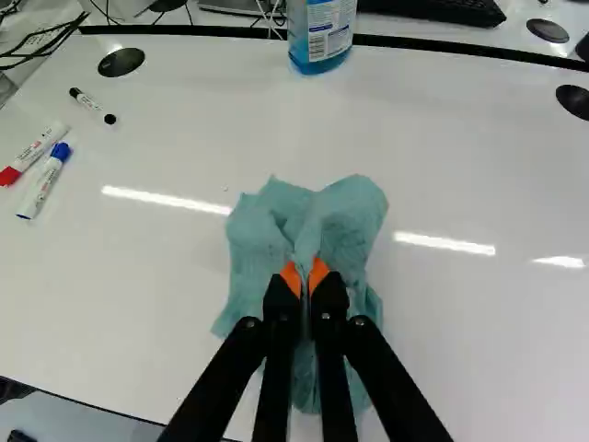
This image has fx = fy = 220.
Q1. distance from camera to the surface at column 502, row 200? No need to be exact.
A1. Around 28cm.

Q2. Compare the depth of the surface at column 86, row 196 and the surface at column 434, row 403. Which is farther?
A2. The surface at column 86, row 196.

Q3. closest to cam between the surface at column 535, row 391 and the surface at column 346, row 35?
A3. The surface at column 535, row 391.

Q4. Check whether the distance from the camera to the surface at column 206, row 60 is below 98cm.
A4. Yes.

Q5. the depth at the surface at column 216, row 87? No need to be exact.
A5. Around 38cm.

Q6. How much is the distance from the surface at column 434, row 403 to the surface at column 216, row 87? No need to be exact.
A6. Around 52cm.

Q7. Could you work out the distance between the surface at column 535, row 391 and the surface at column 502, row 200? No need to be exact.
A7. Around 21cm.

